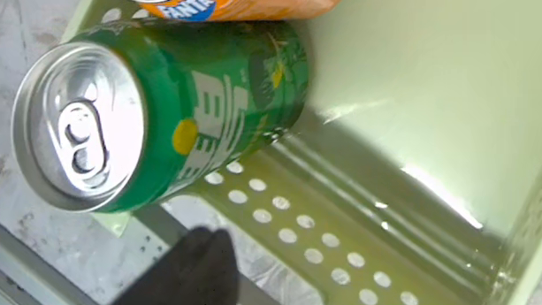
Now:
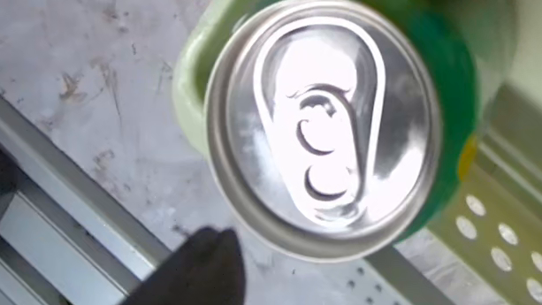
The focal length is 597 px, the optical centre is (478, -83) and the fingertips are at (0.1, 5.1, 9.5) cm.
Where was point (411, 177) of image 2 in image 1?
[132, 149]
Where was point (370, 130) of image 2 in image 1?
[109, 124]
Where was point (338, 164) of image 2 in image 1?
[90, 149]
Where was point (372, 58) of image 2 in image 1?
[110, 77]
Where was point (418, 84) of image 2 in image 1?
[132, 88]
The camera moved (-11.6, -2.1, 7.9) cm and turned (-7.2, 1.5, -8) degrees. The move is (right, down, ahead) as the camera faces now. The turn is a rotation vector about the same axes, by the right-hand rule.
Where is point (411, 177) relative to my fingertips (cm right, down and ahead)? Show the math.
In image 1: (132, 149)
Lens distortion: small
With the camera's turn undone = (132, 149) rotated by (7.2, -1.5, 8) degrees = (100, 20)
Parallax in x = 100 - 411 = -311 px
Pixels from centre = 100 - 478 = -378 px
Depth = (focal length × move right - pixels from centre × move ahead) / parallax = (597 × (-11.6) - (-378) × 7.9) / (-311) = (-6925.2 - (-2986.2)) / (-311) = -3939 / (-311) = 12.7 cm
Right of the camera ≈ -1.4 cm
Down from the camera ≈ 5.2 cm
From the fingertips = (right, down, depth) - fingertips = (-1.4, 5.2, 12.7) - (0.1, 5.1, 9.5) = (-1.5, 0.1, 3.2) cm
Between the fingers? no
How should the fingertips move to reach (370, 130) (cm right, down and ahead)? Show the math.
In image 1: (109, 124)
Lens distortion: small
With the camera's turn undone = (109, 124) rotated by (7.2, -1.5, 8) degrees = (79, -7)
Parallax in x = 79 - 370 = -291 px
Pixels from centre = 79 - 478 = -399 px
Depth = (focal length × move right - pixels from centre × move ahead) / parallax = (597 × (-11.6) - (-399) × 7.9) / (-291) = (-6925.2 - (-3152.1)) / (-291) = -3773.1 / (-291) = 13.0 cm
Right of the camera ≈ -2.3 cm
Down from the camera ≈ 4.3 cm
From the fingertips = (right, down, depth) - fingertips = (-2.3, 4.3, 13.0) - (0.1, 5.1, 9.5) = (-2.4, -0.8, 3.5) cm
Between the fingers? no
